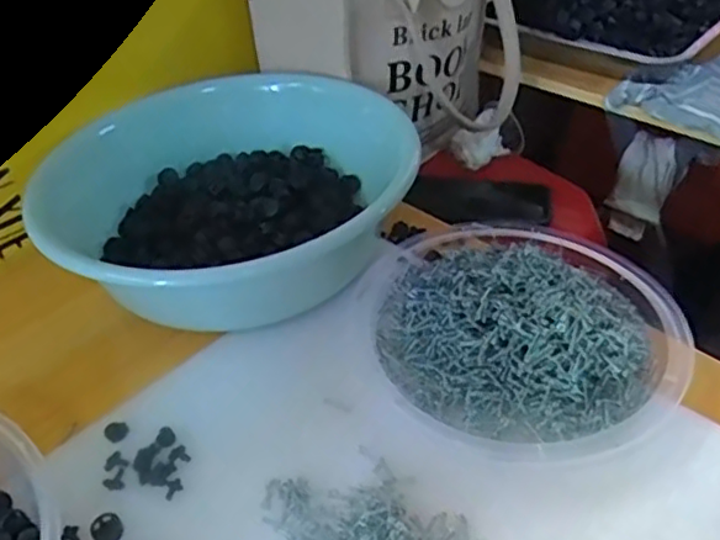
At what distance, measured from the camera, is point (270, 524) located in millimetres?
438

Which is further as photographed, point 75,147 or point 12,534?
point 75,147

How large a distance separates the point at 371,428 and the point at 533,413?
0.357 feet

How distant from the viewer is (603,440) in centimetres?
46.2

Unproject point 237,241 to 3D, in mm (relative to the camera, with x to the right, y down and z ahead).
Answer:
(-102, -24, 598)

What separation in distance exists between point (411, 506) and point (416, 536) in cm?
2.3

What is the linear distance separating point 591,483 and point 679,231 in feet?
1.946

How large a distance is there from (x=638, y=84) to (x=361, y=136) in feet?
0.923

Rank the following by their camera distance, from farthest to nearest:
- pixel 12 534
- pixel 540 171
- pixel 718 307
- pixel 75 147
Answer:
pixel 718 307, pixel 540 171, pixel 75 147, pixel 12 534

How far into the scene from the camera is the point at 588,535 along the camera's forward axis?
0.425m

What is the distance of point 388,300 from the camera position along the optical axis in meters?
0.575

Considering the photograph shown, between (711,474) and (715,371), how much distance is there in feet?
0.355

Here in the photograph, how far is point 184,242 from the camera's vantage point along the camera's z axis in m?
0.603

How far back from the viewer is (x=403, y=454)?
469 mm

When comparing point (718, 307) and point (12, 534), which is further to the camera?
point (718, 307)

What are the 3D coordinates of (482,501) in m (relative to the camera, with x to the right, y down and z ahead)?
(0.075, 0.142, 0.440)

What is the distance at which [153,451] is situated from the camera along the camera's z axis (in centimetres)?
48.1

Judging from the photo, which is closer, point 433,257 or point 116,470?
point 116,470

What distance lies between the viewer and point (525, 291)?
0.533 metres

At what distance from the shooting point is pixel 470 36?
763mm

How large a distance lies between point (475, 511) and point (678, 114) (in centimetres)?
45.1

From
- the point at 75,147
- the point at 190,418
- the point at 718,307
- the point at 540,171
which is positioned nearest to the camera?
the point at 190,418

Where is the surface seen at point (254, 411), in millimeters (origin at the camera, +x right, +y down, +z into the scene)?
(-75, 100, 510)
